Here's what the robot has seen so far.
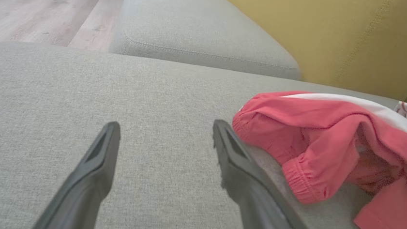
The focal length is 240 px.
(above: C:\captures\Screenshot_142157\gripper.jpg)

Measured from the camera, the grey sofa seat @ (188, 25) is 0.679 m away.
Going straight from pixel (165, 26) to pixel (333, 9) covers 0.478 m.
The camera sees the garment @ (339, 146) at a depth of 0.210 m.
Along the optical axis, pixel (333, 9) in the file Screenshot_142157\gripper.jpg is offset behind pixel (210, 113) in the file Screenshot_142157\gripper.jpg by 0.401 m.
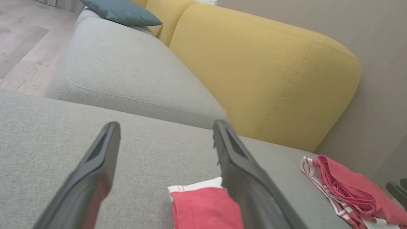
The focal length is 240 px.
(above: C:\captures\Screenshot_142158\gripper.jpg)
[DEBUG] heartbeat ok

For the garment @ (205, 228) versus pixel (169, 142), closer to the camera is the garment @ (205, 228).
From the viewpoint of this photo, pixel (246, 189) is 0.077 m away.
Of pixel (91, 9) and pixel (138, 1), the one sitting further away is pixel (138, 1).
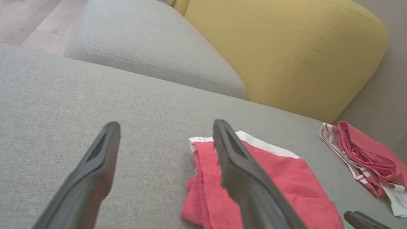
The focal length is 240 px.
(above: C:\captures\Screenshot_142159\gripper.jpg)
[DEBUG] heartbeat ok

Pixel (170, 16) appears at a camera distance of 1.161 m.
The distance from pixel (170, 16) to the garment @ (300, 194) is 1.094 m.
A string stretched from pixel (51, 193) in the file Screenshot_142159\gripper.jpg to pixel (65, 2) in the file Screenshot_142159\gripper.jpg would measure 2.250 m.
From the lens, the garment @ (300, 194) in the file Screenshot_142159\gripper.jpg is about 0.270 m away.
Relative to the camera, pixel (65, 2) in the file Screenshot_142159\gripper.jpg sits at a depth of 1.862 m.
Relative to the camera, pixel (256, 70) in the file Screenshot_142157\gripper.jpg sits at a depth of 0.677 m.
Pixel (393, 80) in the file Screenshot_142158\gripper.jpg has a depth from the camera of 0.785 m.
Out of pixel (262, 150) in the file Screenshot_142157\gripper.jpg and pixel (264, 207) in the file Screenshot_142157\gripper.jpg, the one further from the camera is pixel (262, 150) in the file Screenshot_142157\gripper.jpg.
